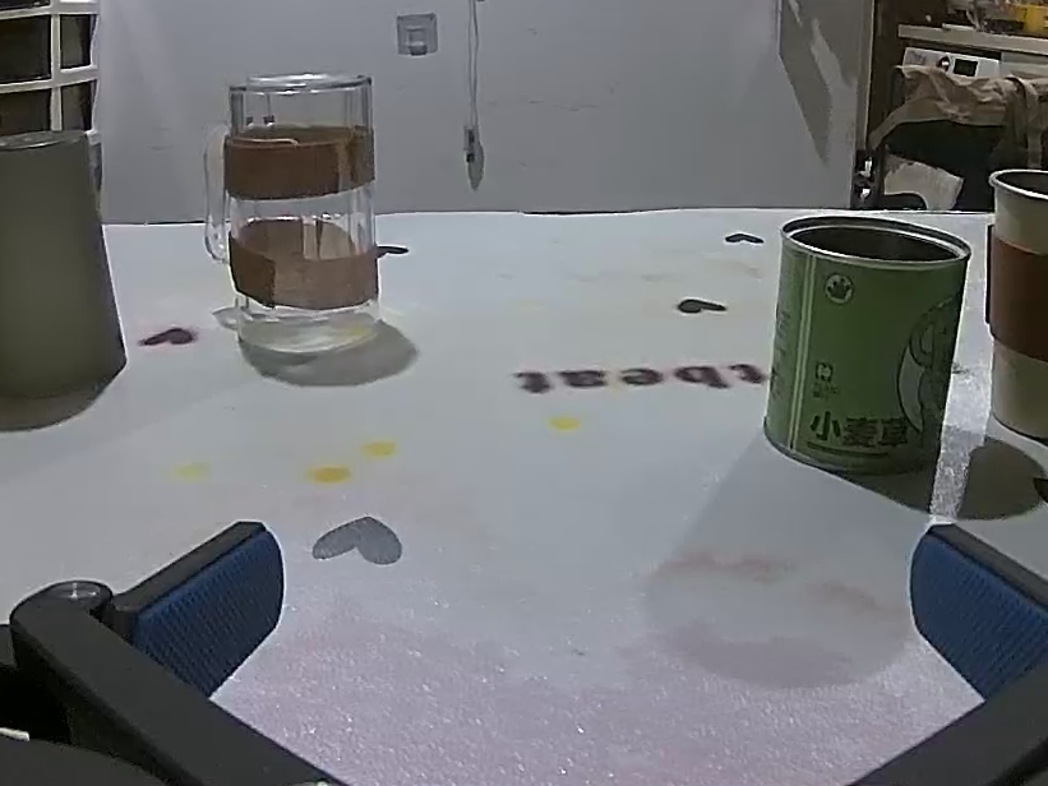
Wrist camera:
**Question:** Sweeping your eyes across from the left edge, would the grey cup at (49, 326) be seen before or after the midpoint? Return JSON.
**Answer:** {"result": "before"}

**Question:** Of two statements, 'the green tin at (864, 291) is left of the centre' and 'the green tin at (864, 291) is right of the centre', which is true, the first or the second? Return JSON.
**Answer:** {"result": "the second"}

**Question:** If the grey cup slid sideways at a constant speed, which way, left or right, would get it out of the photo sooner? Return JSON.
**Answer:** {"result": "left"}

